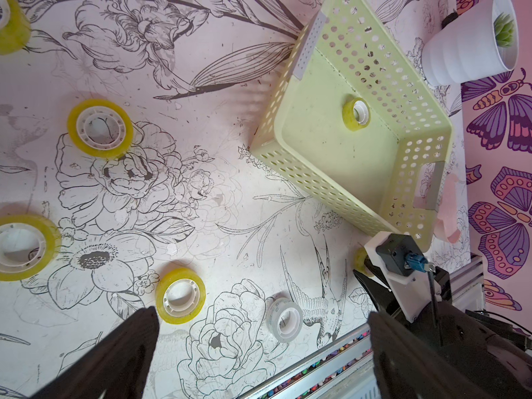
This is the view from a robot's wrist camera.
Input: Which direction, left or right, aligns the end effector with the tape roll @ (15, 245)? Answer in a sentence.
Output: Compared with the jaws, the tape roll @ (15, 245) is off to the left.
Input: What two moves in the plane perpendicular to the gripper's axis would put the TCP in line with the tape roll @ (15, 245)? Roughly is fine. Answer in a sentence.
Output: The sideways and vertical offset from the gripper's axis to the tape roll @ (15, 245) is 8 inches to the left and 1 inch down.
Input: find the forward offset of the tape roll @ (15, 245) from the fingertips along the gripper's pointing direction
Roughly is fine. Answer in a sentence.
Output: For the fingertips to be even with the tape roll @ (15, 245), the arm must advance 3 inches.
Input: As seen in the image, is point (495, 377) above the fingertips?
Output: No.
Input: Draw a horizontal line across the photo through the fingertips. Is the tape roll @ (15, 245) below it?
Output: No.
